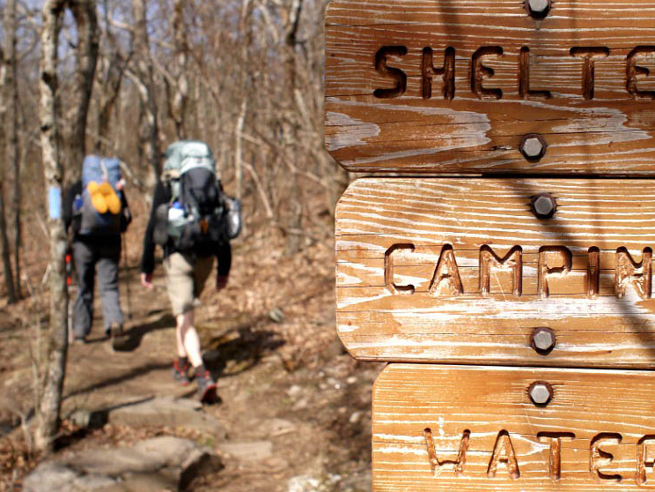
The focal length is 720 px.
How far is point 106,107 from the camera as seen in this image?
1417cm

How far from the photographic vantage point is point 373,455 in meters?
1.54

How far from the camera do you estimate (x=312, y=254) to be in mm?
12643

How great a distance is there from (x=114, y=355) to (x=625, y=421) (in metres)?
7.20

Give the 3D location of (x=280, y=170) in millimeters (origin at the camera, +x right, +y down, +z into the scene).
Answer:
(-939, -1514, 14705)

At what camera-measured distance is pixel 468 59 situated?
1.46 m

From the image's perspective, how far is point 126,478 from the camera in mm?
4837

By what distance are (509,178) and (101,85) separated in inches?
632

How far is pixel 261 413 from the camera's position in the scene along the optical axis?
253 inches

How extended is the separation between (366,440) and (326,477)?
2.09 feet

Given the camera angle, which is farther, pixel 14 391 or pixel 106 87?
pixel 106 87

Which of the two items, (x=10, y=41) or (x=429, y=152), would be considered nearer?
(x=429, y=152)

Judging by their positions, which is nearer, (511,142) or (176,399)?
(511,142)

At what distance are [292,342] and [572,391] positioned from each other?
6940mm

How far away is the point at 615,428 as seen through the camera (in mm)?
1440

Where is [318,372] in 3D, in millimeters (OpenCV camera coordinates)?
(-91, 1284, 7317)

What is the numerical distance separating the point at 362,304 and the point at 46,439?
14.6 ft

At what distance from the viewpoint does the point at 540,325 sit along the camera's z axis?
1.45 metres

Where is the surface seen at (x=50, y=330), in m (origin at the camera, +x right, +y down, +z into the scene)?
(-2.02, 0.62, 5.40)

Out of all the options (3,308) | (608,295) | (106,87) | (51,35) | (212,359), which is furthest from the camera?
(106,87)

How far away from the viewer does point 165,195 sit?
6292mm

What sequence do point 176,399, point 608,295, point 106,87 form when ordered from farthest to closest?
point 106,87
point 176,399
point 608,295

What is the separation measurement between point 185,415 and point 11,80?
877 cm
